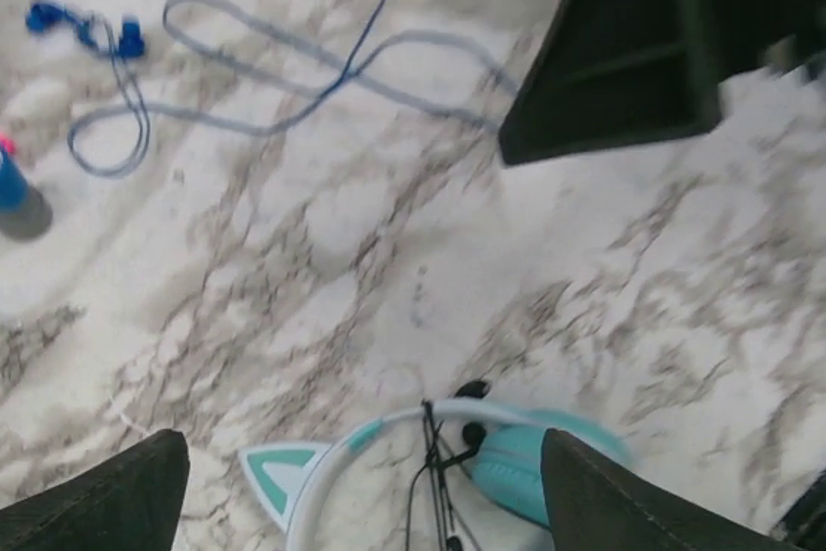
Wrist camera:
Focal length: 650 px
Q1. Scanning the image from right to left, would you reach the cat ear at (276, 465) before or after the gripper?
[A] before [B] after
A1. [B]

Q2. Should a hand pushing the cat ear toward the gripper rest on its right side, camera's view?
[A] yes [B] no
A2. [B]

